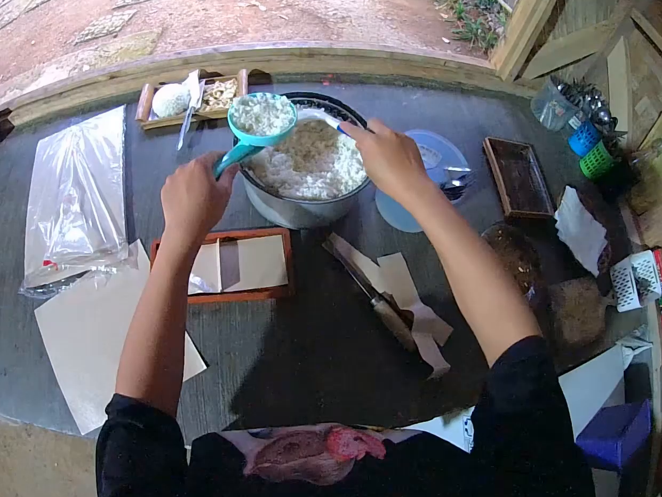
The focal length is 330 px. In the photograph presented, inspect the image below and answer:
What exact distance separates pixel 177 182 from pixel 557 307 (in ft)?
2.46

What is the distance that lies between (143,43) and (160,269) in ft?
9.76

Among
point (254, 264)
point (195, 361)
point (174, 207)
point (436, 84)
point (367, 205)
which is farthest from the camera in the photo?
point (436, 84)

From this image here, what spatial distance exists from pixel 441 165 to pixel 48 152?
2.979ft

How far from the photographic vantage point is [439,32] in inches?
103.17

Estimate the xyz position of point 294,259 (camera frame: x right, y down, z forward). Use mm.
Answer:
(-62, 19, 559)

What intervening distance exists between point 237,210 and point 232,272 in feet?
0.39

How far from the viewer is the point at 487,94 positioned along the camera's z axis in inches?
32.32

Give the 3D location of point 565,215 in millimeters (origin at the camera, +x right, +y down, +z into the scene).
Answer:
(605, -82, 681)

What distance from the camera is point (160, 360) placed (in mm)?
303

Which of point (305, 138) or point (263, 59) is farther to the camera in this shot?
point (263, 59)

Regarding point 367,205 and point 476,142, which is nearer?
point 367,205

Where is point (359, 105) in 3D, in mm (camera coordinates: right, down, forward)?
(73, -334, 717)

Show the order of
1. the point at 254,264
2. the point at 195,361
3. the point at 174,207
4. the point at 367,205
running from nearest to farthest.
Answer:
the point at 174,207
the point at 195,361
the point at 254,264
the point at 367,205

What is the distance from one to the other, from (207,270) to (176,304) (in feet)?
0.67

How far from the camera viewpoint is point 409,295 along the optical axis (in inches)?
22.39

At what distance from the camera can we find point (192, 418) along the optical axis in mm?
442

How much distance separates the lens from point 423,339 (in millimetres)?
524

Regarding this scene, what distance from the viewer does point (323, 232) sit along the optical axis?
591 mm

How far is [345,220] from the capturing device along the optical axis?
24.00 inches

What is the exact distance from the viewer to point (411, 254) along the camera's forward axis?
1.981 feet

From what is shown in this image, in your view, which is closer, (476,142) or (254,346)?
(254,346)

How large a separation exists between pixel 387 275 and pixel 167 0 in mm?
3912
